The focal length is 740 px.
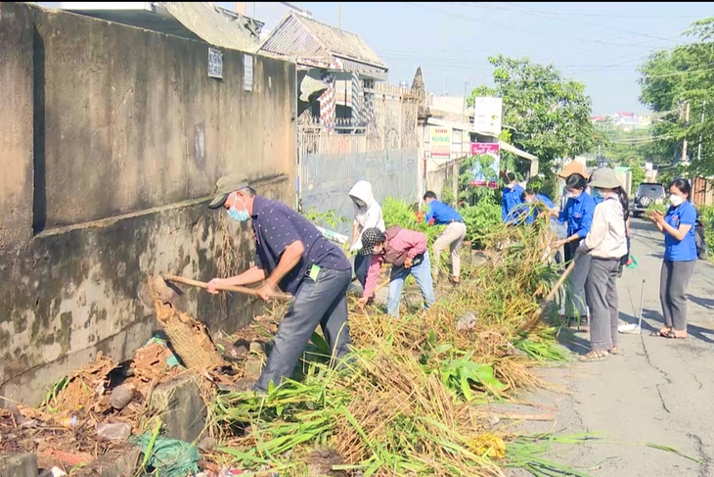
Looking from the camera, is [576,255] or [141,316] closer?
[141,316]

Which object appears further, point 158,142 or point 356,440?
point 158,142

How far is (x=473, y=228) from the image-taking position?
14.7 meters

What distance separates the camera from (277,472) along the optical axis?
4.48 metres

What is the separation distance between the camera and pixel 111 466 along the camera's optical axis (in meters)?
3.90

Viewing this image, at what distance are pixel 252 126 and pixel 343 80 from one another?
26.4 ft

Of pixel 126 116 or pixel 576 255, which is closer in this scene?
pixel 126 116

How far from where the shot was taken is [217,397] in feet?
16.5

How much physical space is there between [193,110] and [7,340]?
3.06 meters

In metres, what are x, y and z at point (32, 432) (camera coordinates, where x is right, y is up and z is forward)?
(-1.83, -1.09, 4.18)

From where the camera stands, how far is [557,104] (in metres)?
27.8

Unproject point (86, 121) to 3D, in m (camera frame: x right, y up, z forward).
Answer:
(-1.81, 0.78, 4.96)

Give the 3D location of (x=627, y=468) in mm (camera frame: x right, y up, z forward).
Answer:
(1804, -1534, 4941)

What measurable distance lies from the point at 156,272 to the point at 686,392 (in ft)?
15.4

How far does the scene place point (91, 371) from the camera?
196 inches

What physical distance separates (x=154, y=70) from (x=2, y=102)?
194cm

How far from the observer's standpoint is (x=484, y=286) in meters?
8.40

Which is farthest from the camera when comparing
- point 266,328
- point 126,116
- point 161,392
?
point 266,328

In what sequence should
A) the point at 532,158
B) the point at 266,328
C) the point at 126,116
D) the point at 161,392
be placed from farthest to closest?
1. the point at 532,158
2. the point at 266,328
3. the point at 126,116
4. the point at 161,392

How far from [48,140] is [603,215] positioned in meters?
5.38

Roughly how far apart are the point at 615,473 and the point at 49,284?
3.80 meters

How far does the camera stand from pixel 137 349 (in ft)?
18.8

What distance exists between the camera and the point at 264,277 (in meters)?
5.70
